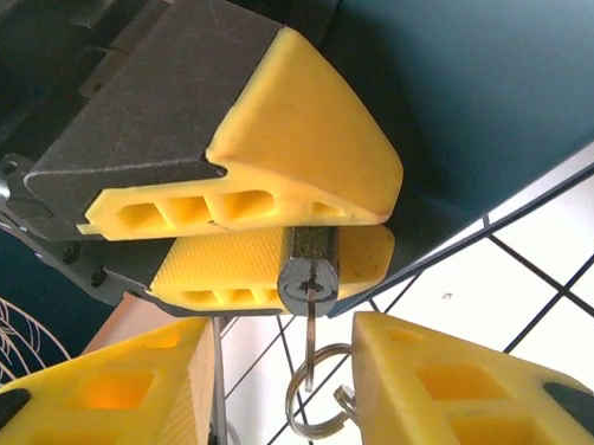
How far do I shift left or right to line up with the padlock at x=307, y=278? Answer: 6 millimeters to the right
